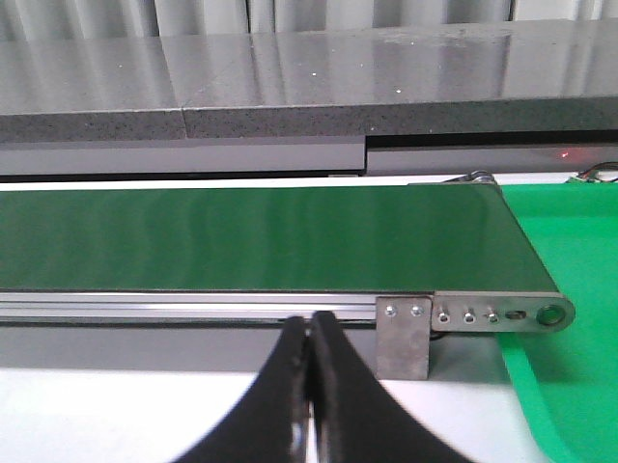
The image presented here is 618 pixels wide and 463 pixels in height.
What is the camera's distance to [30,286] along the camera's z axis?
1.040ft

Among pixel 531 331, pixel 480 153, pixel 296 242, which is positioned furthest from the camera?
pixel 480 153

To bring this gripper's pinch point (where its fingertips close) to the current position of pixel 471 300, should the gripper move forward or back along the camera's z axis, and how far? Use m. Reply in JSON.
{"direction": "forward", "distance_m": 0.167}

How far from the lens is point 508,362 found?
0.290 meters

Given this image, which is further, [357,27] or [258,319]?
[357,27]

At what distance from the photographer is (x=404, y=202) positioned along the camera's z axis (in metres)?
0.391

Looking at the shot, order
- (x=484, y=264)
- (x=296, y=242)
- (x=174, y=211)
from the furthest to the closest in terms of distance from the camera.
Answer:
(x=174, y=211)
(x=296, y=242)
(x=484, y=264)

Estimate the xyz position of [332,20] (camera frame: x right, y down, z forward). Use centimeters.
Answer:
(6.4, -48.0, 114.8)

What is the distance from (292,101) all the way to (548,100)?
29.0cm

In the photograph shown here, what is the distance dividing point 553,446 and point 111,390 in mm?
271

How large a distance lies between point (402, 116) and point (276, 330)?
312 mm

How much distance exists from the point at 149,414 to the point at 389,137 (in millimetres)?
417

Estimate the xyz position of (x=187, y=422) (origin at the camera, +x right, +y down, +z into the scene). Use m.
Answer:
(-0.074, 0.127, 0.302)

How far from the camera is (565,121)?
541 mm

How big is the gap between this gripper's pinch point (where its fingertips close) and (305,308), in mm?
186

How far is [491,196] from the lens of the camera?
391mm

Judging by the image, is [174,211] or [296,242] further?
[174,211]

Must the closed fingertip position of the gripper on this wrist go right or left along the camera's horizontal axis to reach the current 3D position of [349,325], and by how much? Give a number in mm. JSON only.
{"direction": "right", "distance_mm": 25}

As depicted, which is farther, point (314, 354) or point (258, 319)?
point (258, 319)

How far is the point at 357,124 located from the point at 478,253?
0.283 meters

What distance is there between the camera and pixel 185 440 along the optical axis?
0.291m

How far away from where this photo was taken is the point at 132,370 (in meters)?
0.341

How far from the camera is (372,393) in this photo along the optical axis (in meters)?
0.078

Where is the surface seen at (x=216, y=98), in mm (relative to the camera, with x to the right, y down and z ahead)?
(-112, -154, 602)

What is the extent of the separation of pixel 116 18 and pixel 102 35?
57 mm

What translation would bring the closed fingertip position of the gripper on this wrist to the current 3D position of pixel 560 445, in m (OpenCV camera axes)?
(0.124, 0.080, 0.123)

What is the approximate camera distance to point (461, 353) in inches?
13.31
